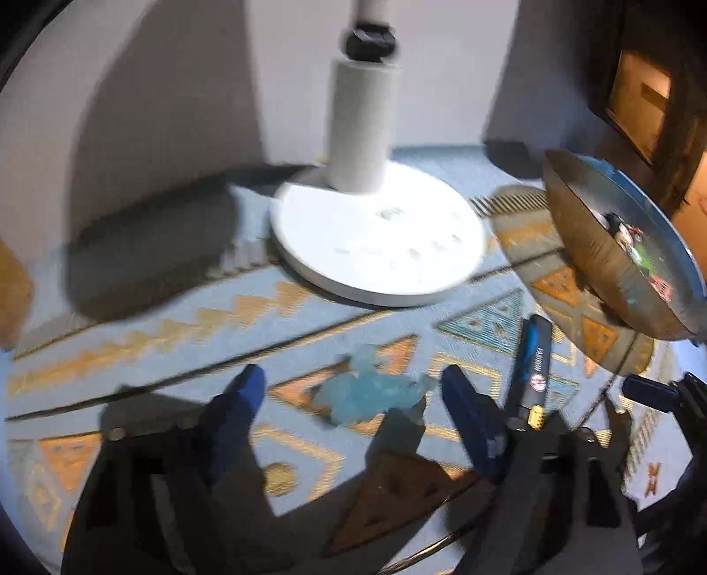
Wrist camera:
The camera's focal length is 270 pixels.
From the camera, how far is the bowl at (579,239) in millimetres?
Answer: 152
Report the depth value at pixel (256,112). Use millimetres.
Answer: 182
Between the bowl at (579,239) and pixel (289,349), how far is it in millimetres?
Answer: 223
does pixel (273,504) exceed 60 mm in distance from the camera
Answer: Yes.
From the camera, how far is pixel (474,220) in millimetres?
Answer: 193
Quick one: depth of pixel (289,349) in millimetres?
Answer: 139
